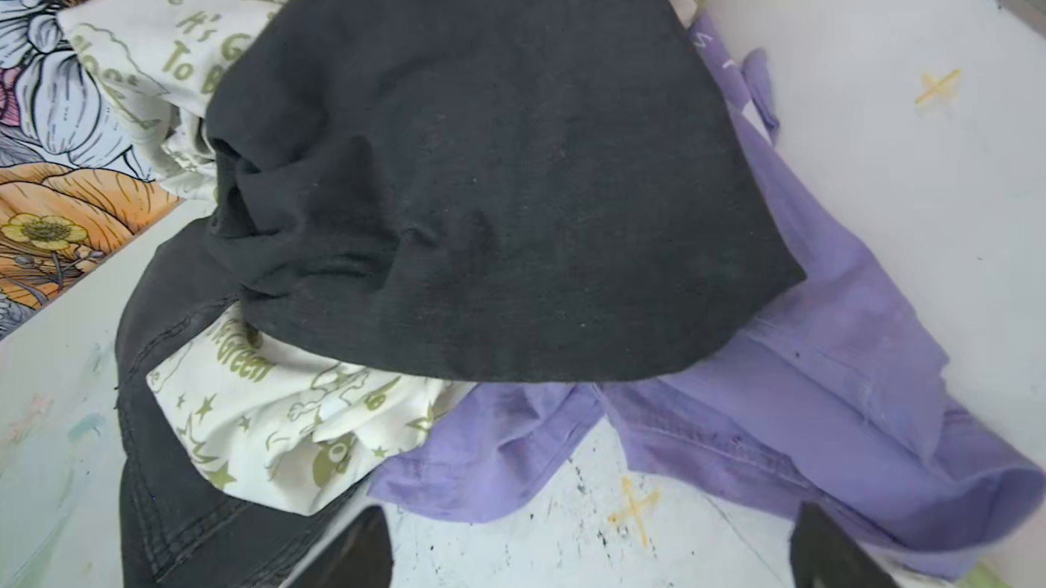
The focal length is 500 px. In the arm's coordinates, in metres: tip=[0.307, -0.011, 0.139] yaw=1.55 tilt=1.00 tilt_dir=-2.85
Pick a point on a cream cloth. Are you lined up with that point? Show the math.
Cream cloth: at (291, 430)
Spot straight below the gripper: (725, 520)
Gap right in the image ≈ -0.153 m
Gap up in the image ≈ 0.031 m
Image right, in the arm's axes = (cos(yaw), sin(yaw)) = (cos(1.55), sin(1.55)) = (0.021, 1.000)
Image up, in the arm's axes = (-sin(yaw), cos(yaw)) = (-1.000, 0.021)
Move = gap right × image right + gap up × image up = -0.153 × (0.021, 1.000) + 0.031 × (-1.000, 0.021) = (-0.034, -0.152) m
Goal = tip + move = (0.307, -0.011) + (-0.034, -0.152) = (0.273, -0.163) m
Length of the move = √((-0.034)² + (-0.152)²) = 0.156 m
Lined up (within 0.02 m)? 0.156 ≥ 0.02, so no
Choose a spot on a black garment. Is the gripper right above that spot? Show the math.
Black garment: at (491, 143)
Spot straight below the gripper: (725, 520)
Gap right in the image ≈ -0.065 m
Gap up in the image ≈ 0.136 m
Image right, in the arm's axes = (cos(yaw), sin(yaw)) = (cos(1.55), sin(1.55)) = (0.021, 1.000)
Image up, in the arm's axes = (-sin(yaw), cos(yaw)) = (-1.000, 0.021)
Move = gap right × image right + gap up × image up = -0.065 × (0.021, 1.000) + 0.136 × (-1.000, 0.021) = (-0.137, -0.062) m
Goal = tip + move = (0.307, -0.011) + (-0.137, -0.062) = (0.170, -0.073) m
Length of the move = √((-0.137)² + (-0.062)²) = 0.150 m
Lined up (within 0.02 m)? 0.150 ≥ 0.02, so no
